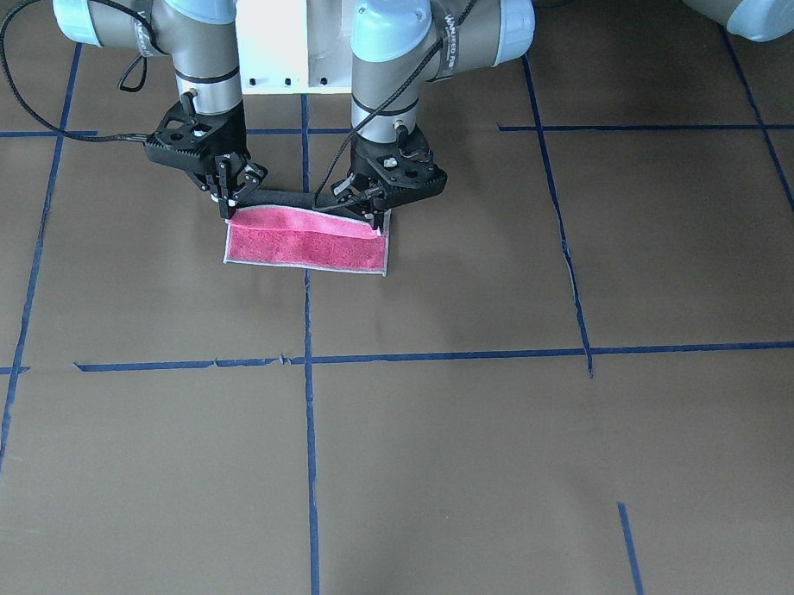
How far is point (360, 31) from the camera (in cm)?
58.2
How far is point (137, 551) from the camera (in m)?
0.726
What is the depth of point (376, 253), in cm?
90.4
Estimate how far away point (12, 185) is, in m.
0.927
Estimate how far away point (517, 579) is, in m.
0.729
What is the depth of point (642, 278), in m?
0.913
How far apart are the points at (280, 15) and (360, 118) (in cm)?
43.6
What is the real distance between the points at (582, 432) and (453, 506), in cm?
20.9
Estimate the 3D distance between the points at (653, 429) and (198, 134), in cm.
70.8
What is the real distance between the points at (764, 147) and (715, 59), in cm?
20.7
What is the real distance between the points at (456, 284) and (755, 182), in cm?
55.9
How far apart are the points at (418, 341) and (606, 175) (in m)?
0.440
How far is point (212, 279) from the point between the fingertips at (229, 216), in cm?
9.8
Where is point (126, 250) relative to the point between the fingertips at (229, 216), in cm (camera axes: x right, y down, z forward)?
-15.8, 4.8, 2.4
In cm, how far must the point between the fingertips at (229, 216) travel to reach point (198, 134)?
18.5
